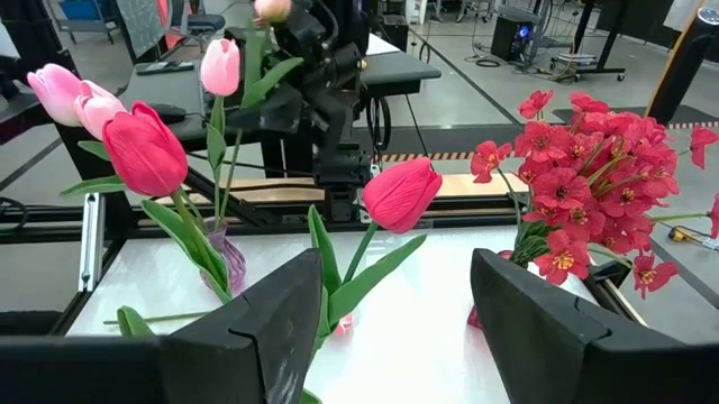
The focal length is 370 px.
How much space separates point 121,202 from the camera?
564mm

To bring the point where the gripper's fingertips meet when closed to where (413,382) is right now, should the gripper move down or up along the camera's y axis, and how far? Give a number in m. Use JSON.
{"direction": "down", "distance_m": 0.188}

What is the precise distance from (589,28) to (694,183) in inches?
116.10

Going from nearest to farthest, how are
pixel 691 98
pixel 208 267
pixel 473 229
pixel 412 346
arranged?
1. pixel 208 267
2. pixel 412 346
3. pixel 473 229
4. pixel 691 98

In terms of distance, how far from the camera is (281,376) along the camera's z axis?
6.9 cm

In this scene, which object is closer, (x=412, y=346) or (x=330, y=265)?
(x=330, y=265)

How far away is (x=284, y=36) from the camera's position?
1.203ft

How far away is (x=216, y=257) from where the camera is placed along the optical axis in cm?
22.2

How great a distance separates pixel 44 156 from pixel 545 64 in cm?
496.5

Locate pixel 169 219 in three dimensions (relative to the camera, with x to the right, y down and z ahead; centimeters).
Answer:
(-11.2, 0.9, 20.6)

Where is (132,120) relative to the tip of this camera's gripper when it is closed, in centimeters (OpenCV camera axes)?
(-12.4, -5.9, 6.6)

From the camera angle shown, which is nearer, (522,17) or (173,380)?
(173,380)

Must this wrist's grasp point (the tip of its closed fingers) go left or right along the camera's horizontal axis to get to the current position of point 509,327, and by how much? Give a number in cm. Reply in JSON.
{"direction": "right", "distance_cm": 2.3}

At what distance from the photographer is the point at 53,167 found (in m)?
2.360

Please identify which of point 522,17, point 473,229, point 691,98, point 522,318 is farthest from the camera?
point 522,17

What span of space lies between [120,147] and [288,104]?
0.737 feet

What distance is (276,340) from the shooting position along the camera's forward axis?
66 millimetres

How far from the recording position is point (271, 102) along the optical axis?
14.55 inches

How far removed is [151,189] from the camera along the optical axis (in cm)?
18.6

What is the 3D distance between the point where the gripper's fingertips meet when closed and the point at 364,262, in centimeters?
46.4

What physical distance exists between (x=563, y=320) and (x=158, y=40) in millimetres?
4587

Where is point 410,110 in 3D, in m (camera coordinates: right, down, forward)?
(0.387, -0.791, 3.059)

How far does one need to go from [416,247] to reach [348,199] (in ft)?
1.302

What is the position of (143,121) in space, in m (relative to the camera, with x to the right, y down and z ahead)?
(-0.110, -0.041, 0.178)

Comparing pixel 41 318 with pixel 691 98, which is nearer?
pixel 41 318

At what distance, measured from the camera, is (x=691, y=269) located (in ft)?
5.623

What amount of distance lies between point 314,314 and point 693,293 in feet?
7.028
